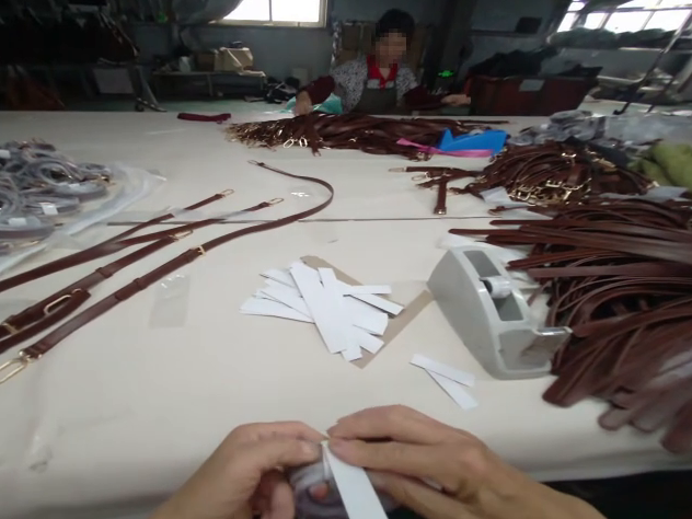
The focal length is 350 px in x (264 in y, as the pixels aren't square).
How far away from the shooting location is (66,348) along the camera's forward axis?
0.388 meters

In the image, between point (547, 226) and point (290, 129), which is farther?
point (290, 129)

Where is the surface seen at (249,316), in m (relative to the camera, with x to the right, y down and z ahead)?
(-0.134, 0.104, 0.474)

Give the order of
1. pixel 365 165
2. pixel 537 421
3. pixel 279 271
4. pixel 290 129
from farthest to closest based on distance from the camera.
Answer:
1. pixel 290 129
2. pixel 365 165
3. pixel 279 271
4. pixel 537 421

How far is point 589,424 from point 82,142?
141.0 cm

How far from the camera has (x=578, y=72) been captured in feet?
12.660

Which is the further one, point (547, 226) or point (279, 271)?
point (547, 226)

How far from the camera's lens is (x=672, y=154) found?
3.494ft

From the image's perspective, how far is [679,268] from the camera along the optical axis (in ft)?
1.884

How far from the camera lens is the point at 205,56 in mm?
4698

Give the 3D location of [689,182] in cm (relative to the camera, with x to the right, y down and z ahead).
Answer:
(87.4, -26.3, 101.8)

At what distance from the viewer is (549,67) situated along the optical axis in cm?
379.7

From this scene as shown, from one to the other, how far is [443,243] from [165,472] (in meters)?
0.605

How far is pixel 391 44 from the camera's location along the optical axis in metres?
1.572

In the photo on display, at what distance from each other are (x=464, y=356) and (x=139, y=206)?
70.4 cm

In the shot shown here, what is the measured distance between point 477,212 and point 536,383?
536mm

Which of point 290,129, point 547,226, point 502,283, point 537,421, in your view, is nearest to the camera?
point 537,421

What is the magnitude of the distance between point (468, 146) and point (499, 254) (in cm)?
76.8

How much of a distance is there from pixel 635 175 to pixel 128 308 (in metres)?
1.159

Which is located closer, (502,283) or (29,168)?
(502,283)

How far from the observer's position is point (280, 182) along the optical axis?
92.1 centimetres

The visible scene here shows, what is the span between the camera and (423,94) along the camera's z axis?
6.199 feet

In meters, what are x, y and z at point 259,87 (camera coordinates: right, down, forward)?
(-1.314, -3.439, 5.158)
